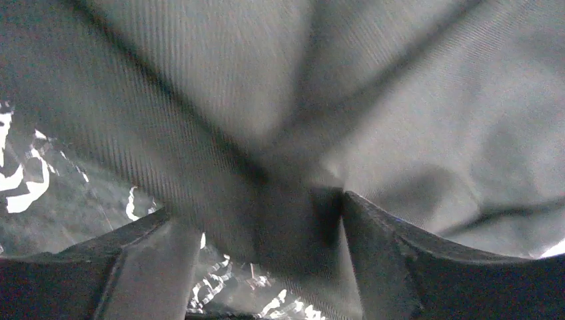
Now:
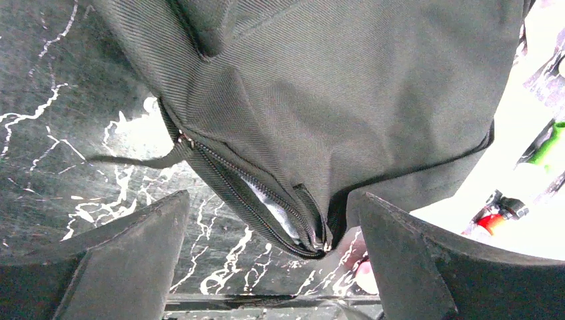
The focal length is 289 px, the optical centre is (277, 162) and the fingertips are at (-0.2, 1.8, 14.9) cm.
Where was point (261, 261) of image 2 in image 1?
[218, 273]
